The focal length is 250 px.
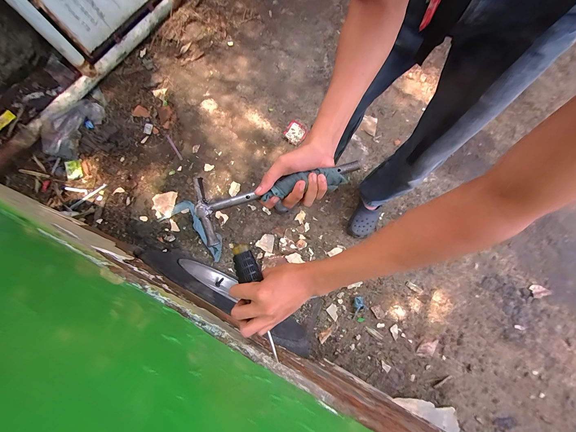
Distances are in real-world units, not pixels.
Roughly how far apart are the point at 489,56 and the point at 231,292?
22.17 inches

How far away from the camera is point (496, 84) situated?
0.43 m

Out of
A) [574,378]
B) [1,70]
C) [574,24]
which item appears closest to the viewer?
[574,24]

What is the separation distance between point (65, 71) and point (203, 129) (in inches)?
27.46

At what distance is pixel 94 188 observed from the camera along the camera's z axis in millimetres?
1060

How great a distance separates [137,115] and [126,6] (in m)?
0.46

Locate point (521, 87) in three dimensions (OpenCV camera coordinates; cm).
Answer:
(41.3, -22.7, 43.6)

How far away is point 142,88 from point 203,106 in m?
0.30

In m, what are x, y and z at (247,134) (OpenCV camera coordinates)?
(-0.183, -0.369, 1.112)

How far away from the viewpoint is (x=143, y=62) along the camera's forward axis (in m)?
1.16

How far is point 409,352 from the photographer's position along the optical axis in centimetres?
93.0

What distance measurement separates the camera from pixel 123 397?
1005 millimetres

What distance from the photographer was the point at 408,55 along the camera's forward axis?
51.0cm

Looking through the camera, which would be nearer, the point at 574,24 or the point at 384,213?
the point at 574,24

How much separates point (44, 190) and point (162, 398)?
100.7cm

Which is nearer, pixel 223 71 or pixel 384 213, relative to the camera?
pixel 384 213

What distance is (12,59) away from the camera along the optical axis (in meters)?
1.03

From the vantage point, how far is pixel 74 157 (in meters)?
1.06

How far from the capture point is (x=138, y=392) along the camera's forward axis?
1043mm

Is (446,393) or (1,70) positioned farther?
(1,70)

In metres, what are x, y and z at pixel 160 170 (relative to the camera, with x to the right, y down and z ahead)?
(-0.556, -0.198, 1.071)

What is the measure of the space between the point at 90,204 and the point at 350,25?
3.850 ft

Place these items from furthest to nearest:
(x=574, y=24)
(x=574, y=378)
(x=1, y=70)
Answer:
(x=1, y=70) > (x=574, y=378) > (x=574, y=24)
